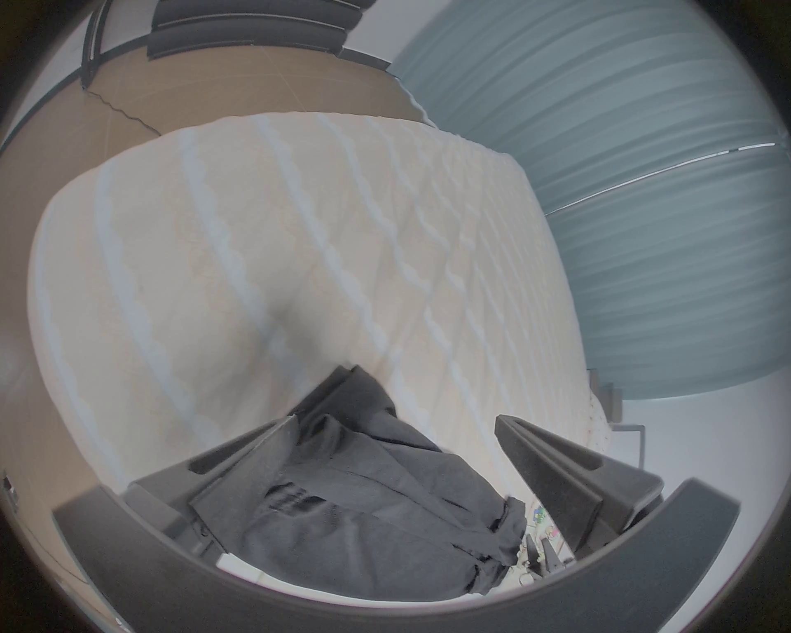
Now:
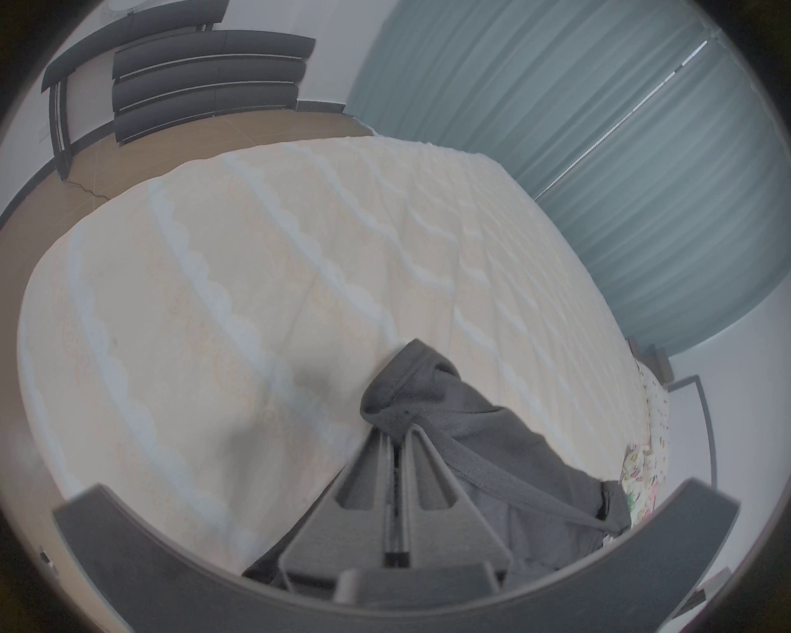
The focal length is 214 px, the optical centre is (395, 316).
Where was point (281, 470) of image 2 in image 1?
[265, 407]
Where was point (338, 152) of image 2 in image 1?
[366, 134]
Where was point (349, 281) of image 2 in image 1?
[344, 268]
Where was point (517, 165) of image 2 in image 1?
[542, 176]
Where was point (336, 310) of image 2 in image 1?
[329, 292]
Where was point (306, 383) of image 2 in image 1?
[294, 346]
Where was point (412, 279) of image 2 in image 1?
[397, 276]
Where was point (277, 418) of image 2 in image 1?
[269, 368]
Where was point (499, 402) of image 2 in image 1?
[440, 393]
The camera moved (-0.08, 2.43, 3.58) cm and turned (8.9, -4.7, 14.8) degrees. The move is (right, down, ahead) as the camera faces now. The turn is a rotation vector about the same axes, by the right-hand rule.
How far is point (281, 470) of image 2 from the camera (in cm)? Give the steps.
Same point in image 1: (265, 407)
Lens distortion: too large to triangulate
Depth ≈ 8.7 cm
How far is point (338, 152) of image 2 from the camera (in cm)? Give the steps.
Same point in image 1: (366, 134)
Lens distortion: too large to triangulate
Depth ≈ 22.5 cm
